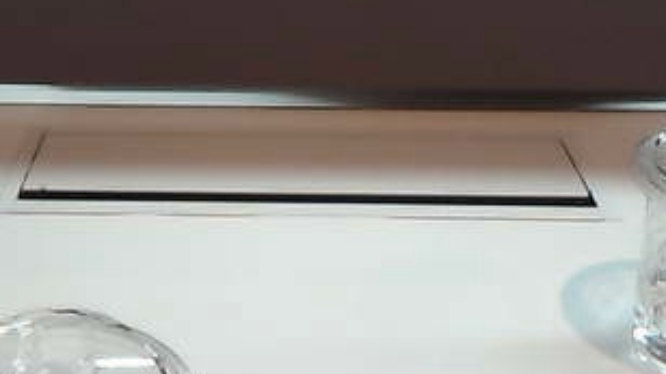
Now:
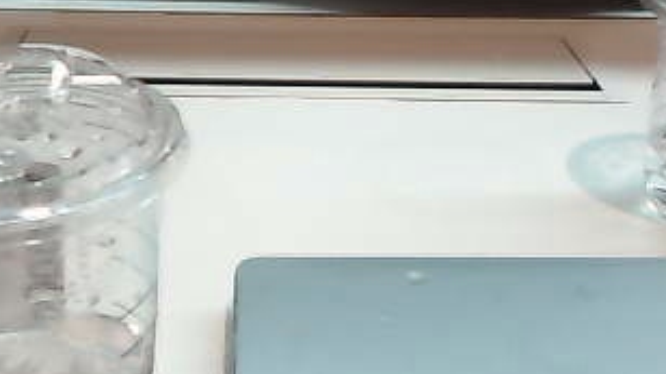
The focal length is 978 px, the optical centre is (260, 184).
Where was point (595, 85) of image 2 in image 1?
[591, 199]
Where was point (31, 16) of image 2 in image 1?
[48, 112]
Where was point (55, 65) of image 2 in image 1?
[82, 331]
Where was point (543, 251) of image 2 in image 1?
out of view
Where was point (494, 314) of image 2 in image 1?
out of view
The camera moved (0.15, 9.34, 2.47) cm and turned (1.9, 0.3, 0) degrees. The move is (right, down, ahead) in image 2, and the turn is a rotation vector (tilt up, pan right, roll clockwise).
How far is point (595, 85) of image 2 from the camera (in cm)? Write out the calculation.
Match in image 1: (591, 199)
Lens distortion: small
With the camera's turn undone = (591, 199) rotated by (-1.9, -0.3, 0) degrees = (586, 231)
Disparity in y = 231 − 85 = 146 px
Pixels from centre = 231 − 184 = 47 px
Depth = (focal length × move down − pixels from centre × move ahead) ÷ disparity = (978 × 9.34 − 47 × 2.47) ÷ 146 = (9134.52 − 116.09) ÷ 146 = 9018.43 ÷ 146 = 61.8 cm
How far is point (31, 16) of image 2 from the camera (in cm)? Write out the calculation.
Match in image 1: (48, 112)
Lens distortion: small
With the camera's turn undone = (48, 112) rotated by (-1.9, -0.3, 0) degrees = (43, 144)
Disparity in y = 144 − 16 = 128 px
Pixels from centre = 144 − 184 = -40 px
Depth = (focal length × move down − pixels from centre × move ahead) ÷ disparity = (978 × 9.34 − (-40) × 2.47) ÷ 128 = (9134.52 − (-98.8)) ÷ 128 = 9233.32 ÷ 128 = 72.1 cm
